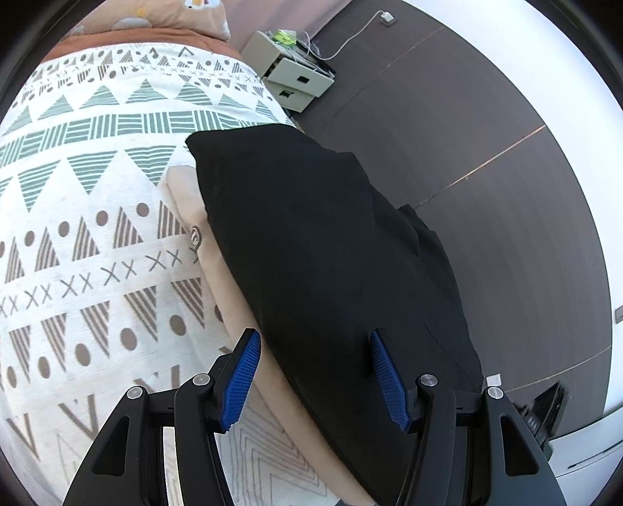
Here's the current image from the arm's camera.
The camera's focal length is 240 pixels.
So is the point at column 234, row 296 further from the camera than 0.12 m, would you say? True or false? -> true
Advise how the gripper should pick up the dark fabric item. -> Pinch a fold of the black fabric firmly between the fingers and lift slowly, so that the bedding underneath isn't dragged along.
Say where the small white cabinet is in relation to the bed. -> The small white cabinet is next to the bed, near the pillow end.
Could you estimate how far the nightstand at column 292, row 78 is from the camera? -> 0.941 m
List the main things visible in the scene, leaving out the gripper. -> Bed, patterned bedding, pillow, folded black fabric, beige fabric, small bedside cabinet, cable
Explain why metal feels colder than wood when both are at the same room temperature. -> Metal conducts heat away from your skin faster than wood does, so it feels colder.
